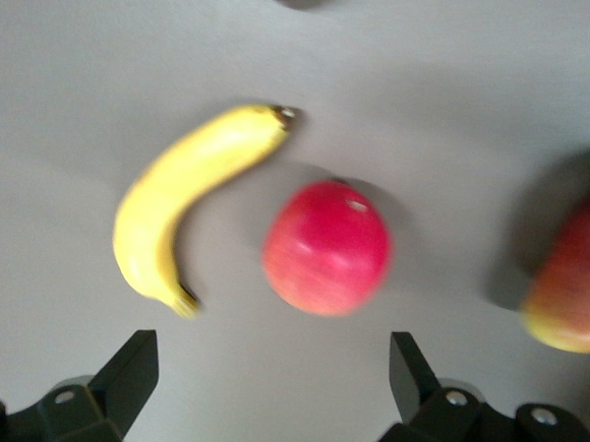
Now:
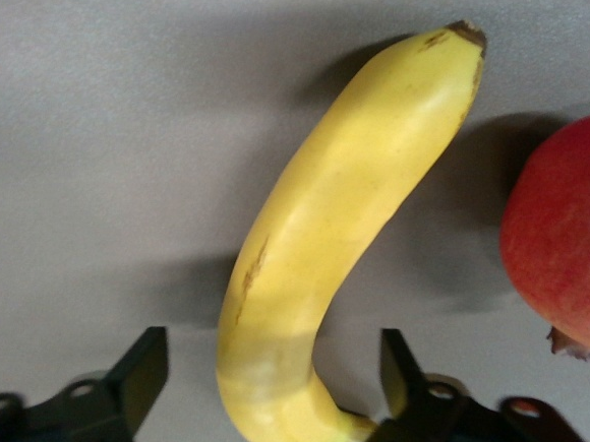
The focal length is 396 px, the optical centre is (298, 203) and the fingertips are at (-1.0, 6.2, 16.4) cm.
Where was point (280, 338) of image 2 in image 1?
[147, 217]
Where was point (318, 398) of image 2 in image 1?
[163, 264]
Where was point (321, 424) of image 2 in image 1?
[159, 278]
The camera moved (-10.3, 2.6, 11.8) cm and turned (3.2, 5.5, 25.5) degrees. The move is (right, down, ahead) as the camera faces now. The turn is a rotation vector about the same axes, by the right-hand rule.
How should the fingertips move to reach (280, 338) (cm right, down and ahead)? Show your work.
Match in image 1: (147, 217)
Lens distortion: small
Without the rotation = (147, 217) rotated by (-3.2, -5.5, -25.5) degrees = (129, 315)
Disparity in x = 129 - 280 = -151 px
Pixels from centre = 129 - 298 = -169 px
Depth = (focal length · move right - pixels from centre · move ahead) / disparity = (396 · (-10.3) - (-169) · 11.8) / (-151) = (-4078.8 - (-1994.2)) / (-151) = -2084.6 / (-151) = 13.8 cm
Right of the camera = (x - centre x) · depth / focal length = (280 - 298) · 13.8 / 396 = -0.6 cm
Down from the camera = (y - centre y) · depth / focal length = (338 - 203) · 13.8 / 396 = 4.7 cm
From the fingertips = (right, down, depth) - fingertips = (-0.6, 4.7, 13.8) - (-1.0, 6.2, 16.4) = (0.4, -1.5, -2.6) cm
Between the fingers? maybe
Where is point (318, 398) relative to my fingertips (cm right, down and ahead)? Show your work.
Match in image 1: (163, 264)
Lens distortion: small
Without the rotation = (163, 264) rotated by (-3.2, -5.5, -25.5) degrees = (165, 352)
Disparity in x = 165 - 318 = -153 px
Pixels from centre = 165 - 298 = -133 px
Depth = (focal length · move right - pixels from centre · move ahead) / disparity = (396 · (-10.3) - (-133) · 11.8) / (-153) = (-4078.8 - (-1569.4)) / (-153) = -2509.4 / (-153) = 16.4 cm
Right of the camera = (x - centre x) · depth / focal length = (318 - 298) · 16.4 / 396 = 0.8 cm
Down from the camera = (y - centre y) · depth / focal length = (398 - 203) · 16.4 / 396 = 8.1 cm
From the fingertips = (right, down, depth) - fingertips = (0.8, 8.1, 16.4) - (-1.0, 6.2, 16.4) = (1.8, 1.9, 0.0) cm
Between the fingers? no
